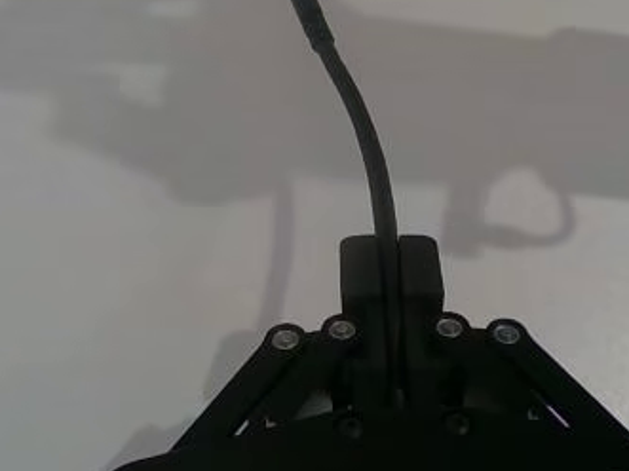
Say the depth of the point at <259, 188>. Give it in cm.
22.1 cm.
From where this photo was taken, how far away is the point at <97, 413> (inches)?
7.7 in.
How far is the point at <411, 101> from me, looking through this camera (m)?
0.235 m.
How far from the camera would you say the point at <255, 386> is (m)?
0.145 m.
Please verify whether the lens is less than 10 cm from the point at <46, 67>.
No.
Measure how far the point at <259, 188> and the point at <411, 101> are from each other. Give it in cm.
5.7 cm.
